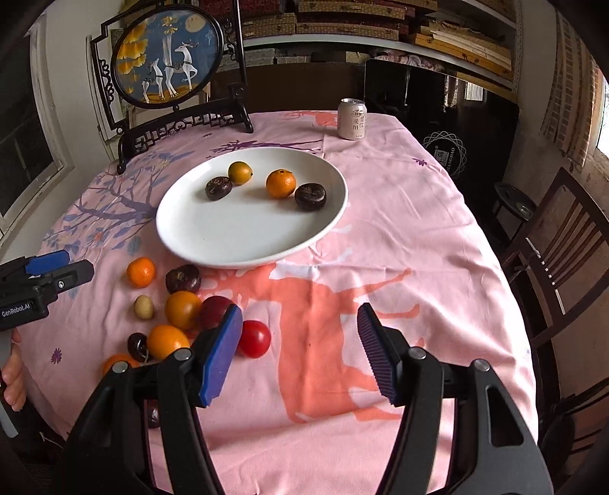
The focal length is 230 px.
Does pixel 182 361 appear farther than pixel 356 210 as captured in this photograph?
No

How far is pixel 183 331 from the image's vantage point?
0.187m

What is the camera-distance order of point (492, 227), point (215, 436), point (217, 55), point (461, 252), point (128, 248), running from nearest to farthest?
1. point (215, 436)
2. point (461, 252)
3. point (128, 248)
4. point (217, 55)
5. point (492, 227)

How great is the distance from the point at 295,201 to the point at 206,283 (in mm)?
151

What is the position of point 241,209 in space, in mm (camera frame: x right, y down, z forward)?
(-80, -53, 307)

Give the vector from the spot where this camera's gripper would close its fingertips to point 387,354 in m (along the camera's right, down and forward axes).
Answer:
(0.030, 0.002, -0.053)

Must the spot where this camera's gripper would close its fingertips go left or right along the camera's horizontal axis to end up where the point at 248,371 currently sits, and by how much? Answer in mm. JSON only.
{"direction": "left", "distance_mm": 46}

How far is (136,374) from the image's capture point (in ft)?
0.206

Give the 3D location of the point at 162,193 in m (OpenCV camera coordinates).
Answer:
(-0.247, -0.098, 0.358)

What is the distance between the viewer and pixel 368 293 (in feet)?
0.722

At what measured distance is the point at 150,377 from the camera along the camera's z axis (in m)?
0.063

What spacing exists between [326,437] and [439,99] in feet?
9.226

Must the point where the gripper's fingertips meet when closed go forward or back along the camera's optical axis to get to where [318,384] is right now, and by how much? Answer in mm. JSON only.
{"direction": "forward", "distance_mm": 36}

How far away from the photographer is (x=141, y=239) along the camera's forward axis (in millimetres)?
285

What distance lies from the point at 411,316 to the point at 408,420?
0.170 m

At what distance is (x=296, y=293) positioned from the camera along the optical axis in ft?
0.738

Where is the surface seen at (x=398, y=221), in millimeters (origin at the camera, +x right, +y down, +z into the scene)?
(126, -35, 284)

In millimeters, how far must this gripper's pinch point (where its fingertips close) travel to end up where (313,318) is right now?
82

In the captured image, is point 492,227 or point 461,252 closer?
point 461,252

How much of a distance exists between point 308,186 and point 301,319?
171 millimetres

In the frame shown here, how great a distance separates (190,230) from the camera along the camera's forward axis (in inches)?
11.03

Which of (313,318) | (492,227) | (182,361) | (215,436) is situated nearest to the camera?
(182,361)

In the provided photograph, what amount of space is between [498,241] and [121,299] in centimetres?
154.5

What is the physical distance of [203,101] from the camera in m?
1.055

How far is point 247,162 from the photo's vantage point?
1.218ft

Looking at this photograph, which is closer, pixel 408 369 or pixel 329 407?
pixel 408 369

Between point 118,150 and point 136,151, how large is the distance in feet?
0.209
